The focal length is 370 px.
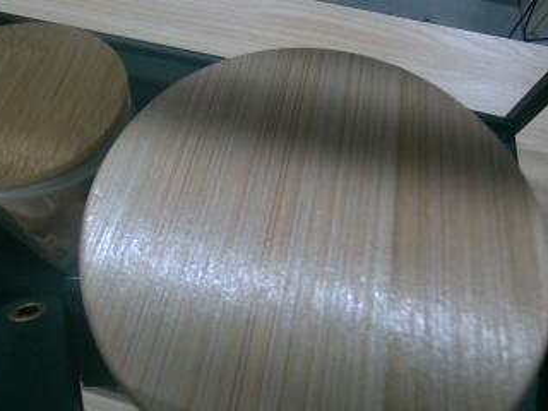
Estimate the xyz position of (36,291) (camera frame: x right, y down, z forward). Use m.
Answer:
(-0.111, 0.040, 0.167)

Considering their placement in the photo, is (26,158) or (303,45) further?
(303,45)

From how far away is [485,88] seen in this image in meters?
0.28

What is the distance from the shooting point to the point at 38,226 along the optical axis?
12.7 cm

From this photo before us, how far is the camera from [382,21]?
0.30 metres

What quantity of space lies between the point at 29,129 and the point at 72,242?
0.05 m

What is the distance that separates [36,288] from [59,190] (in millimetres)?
86

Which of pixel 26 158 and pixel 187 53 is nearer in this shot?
pixel 26 158

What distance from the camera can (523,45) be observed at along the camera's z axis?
0.31 meters

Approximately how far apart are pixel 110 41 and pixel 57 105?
0.16m

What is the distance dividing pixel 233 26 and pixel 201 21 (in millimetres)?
26

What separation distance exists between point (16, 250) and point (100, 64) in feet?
0.37

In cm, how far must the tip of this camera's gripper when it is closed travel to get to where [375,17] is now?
26.4

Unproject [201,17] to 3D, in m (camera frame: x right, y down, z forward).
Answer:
(-0.057, -0.147, 0.288)

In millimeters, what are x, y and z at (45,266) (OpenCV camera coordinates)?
(-110, 29, 173)

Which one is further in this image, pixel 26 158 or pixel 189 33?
pixel 189 33

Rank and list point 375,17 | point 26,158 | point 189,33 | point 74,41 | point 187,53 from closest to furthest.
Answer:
point 26,158
point 74,41
point 187,53
point 189,33
point 375,17

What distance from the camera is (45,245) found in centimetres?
14.4

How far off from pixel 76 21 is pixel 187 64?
10.9cm

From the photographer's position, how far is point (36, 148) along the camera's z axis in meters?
0.10

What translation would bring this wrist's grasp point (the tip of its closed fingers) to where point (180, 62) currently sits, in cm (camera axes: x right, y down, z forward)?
(-6.5, -10.2, 13.2)

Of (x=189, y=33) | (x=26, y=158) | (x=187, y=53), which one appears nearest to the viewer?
(x=26, y=158)

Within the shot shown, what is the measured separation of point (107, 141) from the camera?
0.11 meters

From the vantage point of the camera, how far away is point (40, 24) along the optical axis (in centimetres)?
12.6

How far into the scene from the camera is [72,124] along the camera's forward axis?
4.24 inches

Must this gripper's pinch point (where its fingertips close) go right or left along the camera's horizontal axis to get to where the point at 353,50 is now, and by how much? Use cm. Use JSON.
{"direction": "right", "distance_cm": 5.8}
